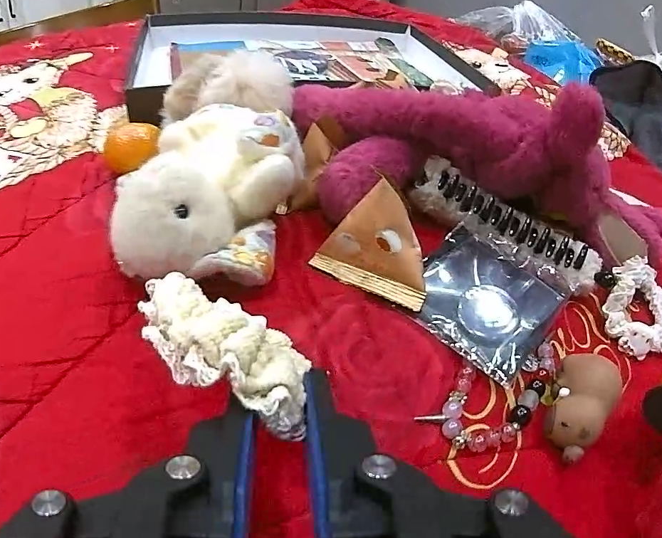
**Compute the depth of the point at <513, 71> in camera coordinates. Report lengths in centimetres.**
Its depth is about 46.4 centimetres.

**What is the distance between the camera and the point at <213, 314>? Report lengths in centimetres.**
Approximately 10.7 centimetres.

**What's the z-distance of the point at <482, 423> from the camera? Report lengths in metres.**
Its depth is about 0.167 metres.

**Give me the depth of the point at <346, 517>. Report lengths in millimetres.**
It's about 67 millimetres away.

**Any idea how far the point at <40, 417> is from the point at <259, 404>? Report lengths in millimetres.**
approx 105 millimetres

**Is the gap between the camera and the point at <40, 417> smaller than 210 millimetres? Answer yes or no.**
Yes.

